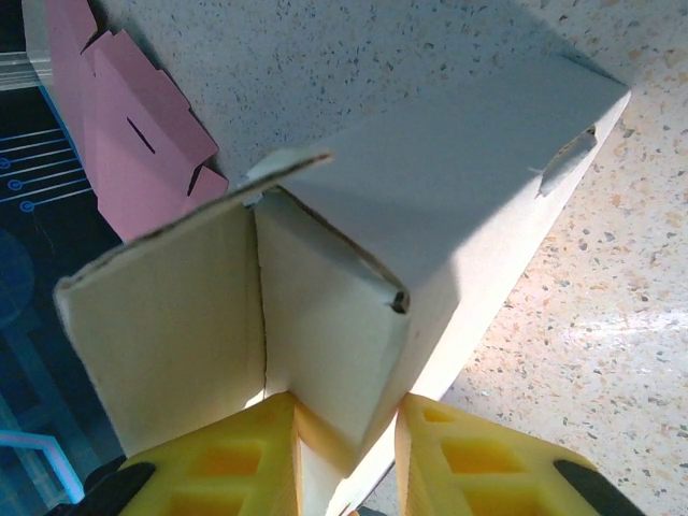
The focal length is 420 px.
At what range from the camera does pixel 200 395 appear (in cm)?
8.1

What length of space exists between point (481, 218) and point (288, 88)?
199mm

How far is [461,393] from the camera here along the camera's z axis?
0.239m

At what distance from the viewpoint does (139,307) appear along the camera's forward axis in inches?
2.39

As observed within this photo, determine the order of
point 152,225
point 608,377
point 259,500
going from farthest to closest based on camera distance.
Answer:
point 152,225 → point 608,377 → point 259,500

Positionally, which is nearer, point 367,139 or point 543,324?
point 367,139

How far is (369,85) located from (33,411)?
66.6 cm

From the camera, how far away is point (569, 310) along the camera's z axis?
0.172m

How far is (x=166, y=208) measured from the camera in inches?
15.42

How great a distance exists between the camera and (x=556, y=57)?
0.457ft

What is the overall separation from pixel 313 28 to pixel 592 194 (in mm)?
152

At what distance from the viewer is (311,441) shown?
0.091 metres

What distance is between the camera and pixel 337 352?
0.232ft

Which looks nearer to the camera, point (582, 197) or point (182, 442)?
point (182, 442)

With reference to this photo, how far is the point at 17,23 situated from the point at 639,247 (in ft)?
2.671

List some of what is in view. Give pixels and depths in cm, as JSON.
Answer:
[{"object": "white paper box", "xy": [452, 183], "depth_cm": 8.1}]

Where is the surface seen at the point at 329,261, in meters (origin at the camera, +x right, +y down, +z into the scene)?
(-0.002, 0.000, 0.063)

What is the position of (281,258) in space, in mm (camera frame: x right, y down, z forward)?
(-11, -1, 70)
